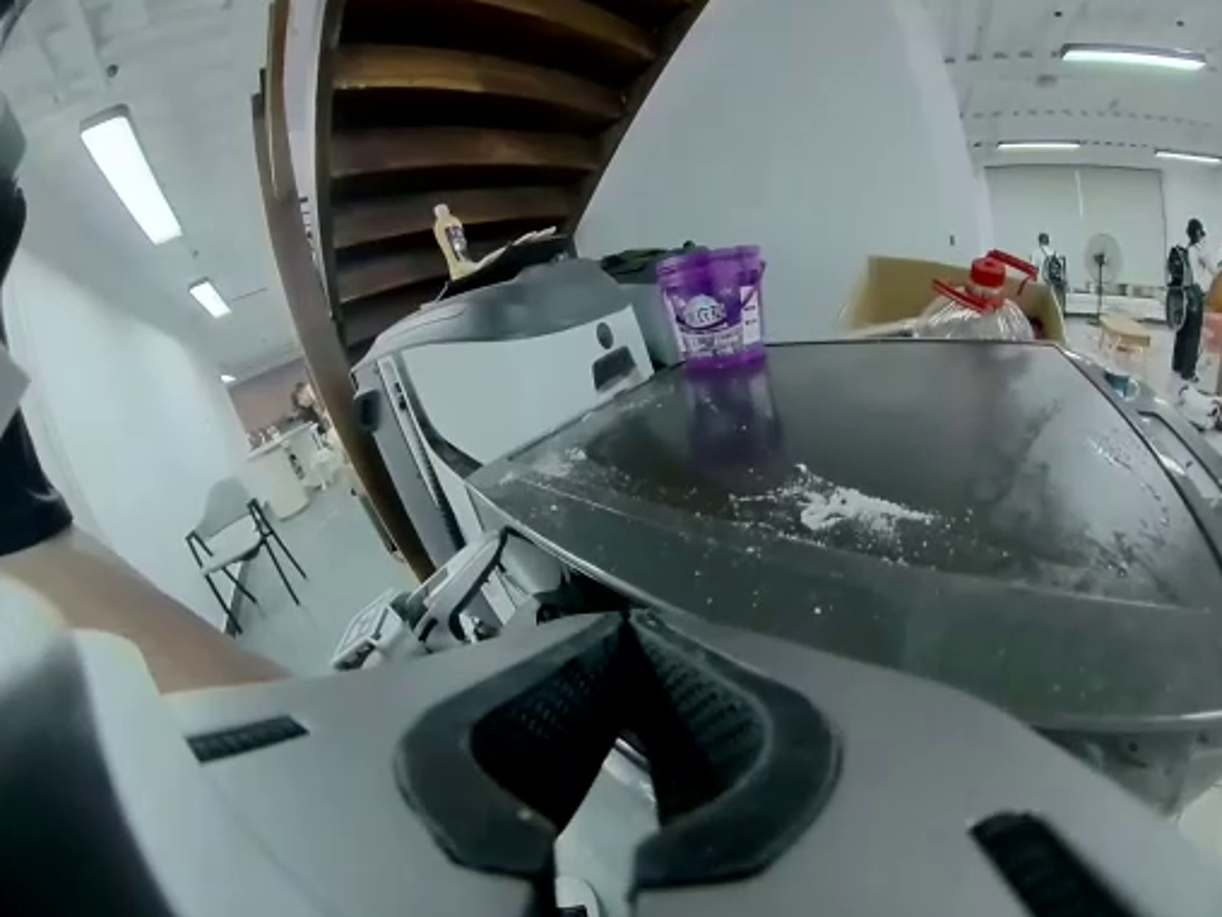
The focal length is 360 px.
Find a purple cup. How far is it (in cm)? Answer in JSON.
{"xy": [713, 309], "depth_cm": 49.9}
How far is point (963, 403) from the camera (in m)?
0.263
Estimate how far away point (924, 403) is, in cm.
28.4
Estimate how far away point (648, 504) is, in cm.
25.6
